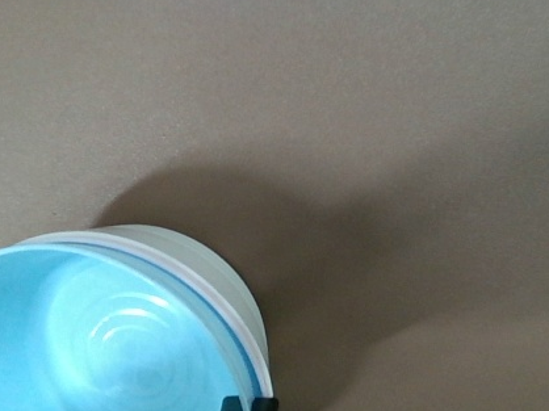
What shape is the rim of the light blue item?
Round and curved

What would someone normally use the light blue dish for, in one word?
Eating

What distance is point (403, 330) from the camera at, in cm? A rough figure will do.
About 20 cm.

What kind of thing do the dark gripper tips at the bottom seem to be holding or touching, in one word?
Bowl

How far into the scene is point (11, 361), counting from the camera, in cm? A rough figure will do.
About 19 cm.

